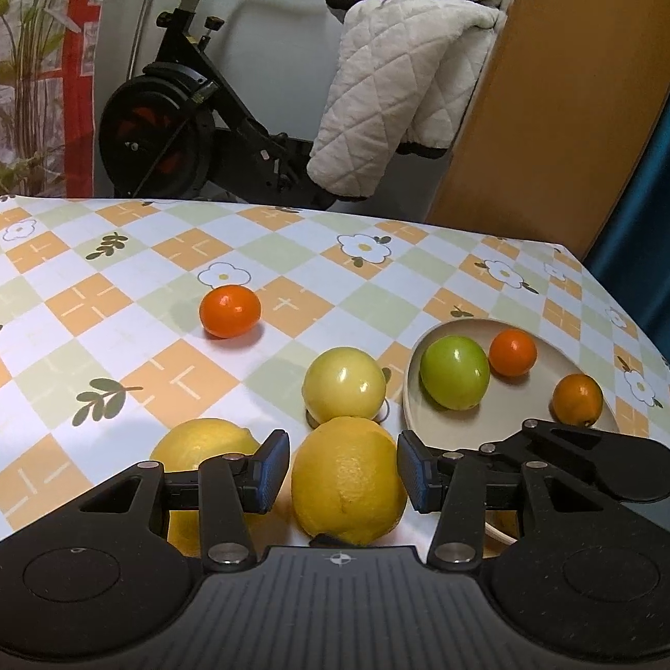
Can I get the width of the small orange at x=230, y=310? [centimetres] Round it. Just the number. 4
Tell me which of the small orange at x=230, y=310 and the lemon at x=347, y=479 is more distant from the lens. small orange
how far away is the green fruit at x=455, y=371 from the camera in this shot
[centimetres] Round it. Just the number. 22
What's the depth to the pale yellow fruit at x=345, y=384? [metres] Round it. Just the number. 0.20
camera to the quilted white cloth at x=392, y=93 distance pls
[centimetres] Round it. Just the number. 61
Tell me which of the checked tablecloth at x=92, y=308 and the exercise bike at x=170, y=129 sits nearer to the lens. checked tablecloth
